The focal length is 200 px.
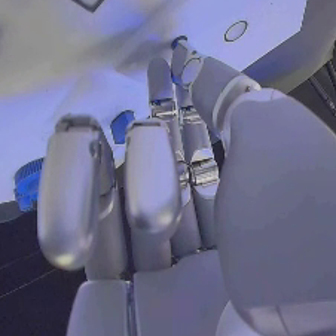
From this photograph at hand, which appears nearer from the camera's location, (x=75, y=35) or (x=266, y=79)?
(x=75, y=35)

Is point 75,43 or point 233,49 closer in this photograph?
point 75,43

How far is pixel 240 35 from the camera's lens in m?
0.150

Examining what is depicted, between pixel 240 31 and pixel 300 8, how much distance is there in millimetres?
82

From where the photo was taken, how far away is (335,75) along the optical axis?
502mm

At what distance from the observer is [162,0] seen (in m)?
0.095

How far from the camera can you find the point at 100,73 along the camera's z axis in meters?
0.130

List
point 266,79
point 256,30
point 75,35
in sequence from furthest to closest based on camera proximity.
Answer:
point 266,79
point 256,30
point 75,35

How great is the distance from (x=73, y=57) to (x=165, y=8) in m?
0.058

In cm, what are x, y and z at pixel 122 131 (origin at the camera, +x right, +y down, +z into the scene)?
(-4.1, -2.4, 17.9)

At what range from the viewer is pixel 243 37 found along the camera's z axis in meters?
0.159

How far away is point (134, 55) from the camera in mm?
128

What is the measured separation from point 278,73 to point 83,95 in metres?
0.344

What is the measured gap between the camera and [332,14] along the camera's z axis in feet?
0.588

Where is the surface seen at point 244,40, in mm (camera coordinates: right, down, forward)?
(69, -98, 165)

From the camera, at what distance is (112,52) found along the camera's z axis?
11.8 cm

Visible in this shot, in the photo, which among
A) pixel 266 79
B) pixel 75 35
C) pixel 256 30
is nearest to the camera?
pixel 75 35

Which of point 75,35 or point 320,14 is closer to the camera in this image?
point 75,35

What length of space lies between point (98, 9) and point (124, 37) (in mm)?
25

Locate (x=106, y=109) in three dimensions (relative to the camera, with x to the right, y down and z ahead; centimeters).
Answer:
(-5.3, -3.7, 16.8)

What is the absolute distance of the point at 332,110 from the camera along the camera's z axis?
0.493 m

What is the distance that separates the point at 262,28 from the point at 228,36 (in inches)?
1.86
